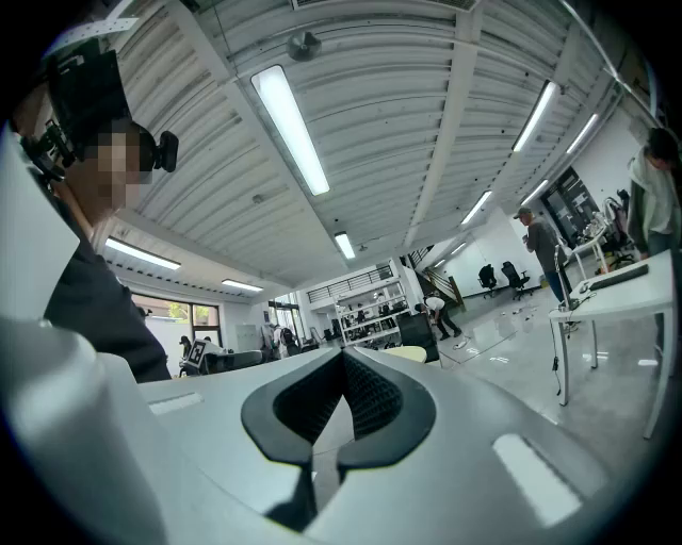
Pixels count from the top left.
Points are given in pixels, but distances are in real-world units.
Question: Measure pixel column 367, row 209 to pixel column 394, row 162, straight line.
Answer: Roughly 0.98 m in a straight line.

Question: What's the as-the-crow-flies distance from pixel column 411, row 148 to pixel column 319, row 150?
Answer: About 1.18 m.

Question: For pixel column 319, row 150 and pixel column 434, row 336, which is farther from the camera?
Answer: Pixel column 434, row 336, by depth.

